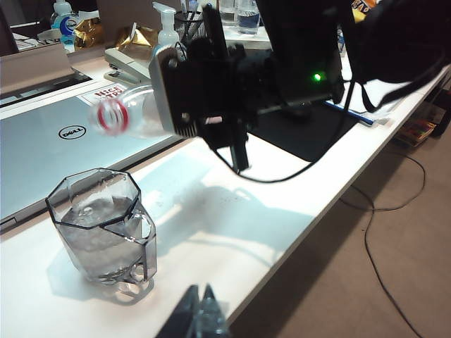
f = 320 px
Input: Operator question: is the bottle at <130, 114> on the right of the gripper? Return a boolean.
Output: False
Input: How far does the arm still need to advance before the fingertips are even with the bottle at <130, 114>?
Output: Roughly 0.208 metres
